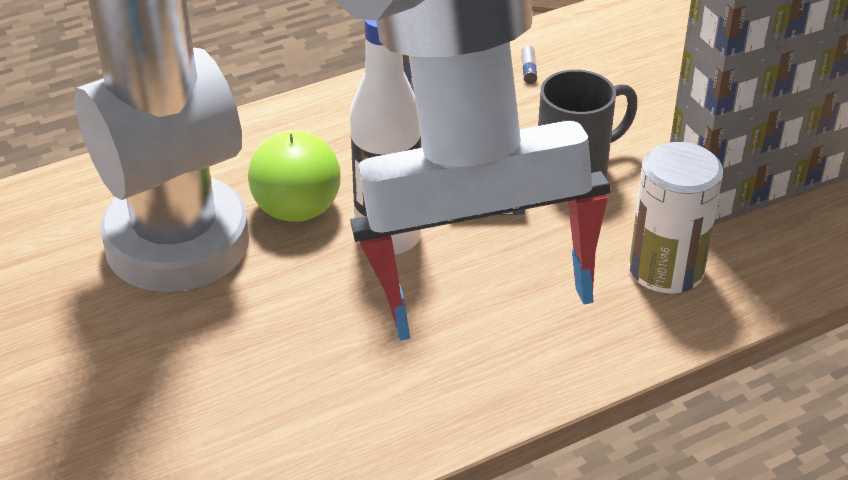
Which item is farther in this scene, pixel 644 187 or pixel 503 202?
pixel 644 187

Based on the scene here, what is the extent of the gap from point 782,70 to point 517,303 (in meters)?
0.300

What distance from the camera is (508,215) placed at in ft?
4.219

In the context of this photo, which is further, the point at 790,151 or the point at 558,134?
the point at 790,151

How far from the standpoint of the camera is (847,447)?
2284 millimetres

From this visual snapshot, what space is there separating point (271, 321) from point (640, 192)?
330mm

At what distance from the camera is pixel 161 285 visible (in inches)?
47.25

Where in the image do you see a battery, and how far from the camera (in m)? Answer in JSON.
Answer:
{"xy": [529, 64], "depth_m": 1.441}

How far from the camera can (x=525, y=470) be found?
2.249 metres

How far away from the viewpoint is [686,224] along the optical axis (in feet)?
3.770

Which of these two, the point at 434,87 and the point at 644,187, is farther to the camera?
the point at 644,187

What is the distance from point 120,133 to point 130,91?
34 millimetres

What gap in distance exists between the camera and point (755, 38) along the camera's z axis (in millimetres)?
1142

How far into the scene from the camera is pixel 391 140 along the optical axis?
1.159m

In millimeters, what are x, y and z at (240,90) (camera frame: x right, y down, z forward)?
(-398, -324, 3023)

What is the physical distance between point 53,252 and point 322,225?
0.242m

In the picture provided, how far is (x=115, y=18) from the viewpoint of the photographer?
1056mm

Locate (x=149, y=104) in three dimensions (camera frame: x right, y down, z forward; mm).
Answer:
(-218, -108, 1106)
